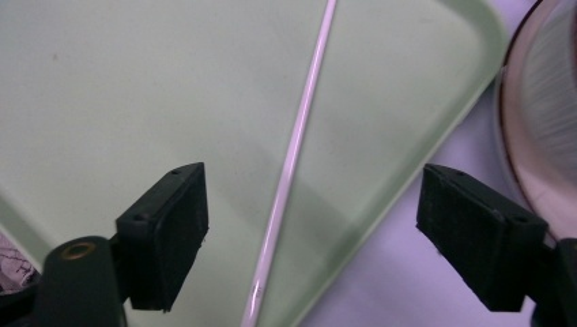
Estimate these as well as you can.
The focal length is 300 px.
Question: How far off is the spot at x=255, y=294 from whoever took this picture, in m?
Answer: 0.152 m

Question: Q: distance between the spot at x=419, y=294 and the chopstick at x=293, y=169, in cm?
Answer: 9.2 cm

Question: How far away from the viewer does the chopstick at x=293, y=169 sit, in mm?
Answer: 163 mm

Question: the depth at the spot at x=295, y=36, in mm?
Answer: 177 mm

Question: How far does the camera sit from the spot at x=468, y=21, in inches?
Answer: 6.7 in

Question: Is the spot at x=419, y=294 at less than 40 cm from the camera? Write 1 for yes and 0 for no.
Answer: 1

